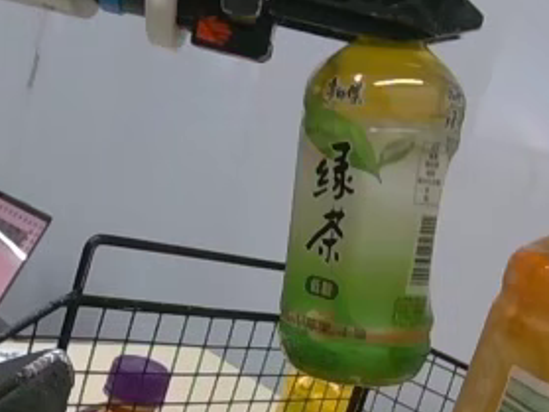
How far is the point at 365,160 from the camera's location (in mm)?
273

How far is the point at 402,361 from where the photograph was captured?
0.287 meters

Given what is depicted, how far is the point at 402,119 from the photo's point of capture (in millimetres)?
270

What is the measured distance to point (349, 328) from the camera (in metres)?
0.283

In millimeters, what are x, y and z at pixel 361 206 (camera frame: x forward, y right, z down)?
(277, 31, 1)

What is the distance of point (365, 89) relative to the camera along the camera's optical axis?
0.888 ft

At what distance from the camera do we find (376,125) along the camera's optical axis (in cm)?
27.0

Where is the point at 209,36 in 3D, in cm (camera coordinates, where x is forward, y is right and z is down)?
(30.8, -2.5, -6.4)

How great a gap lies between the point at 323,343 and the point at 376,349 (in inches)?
0.79

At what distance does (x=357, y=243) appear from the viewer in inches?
10.99

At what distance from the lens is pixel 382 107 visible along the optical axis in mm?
269

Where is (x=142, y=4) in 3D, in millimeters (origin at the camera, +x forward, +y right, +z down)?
(311, -51, -77)

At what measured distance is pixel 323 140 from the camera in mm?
278
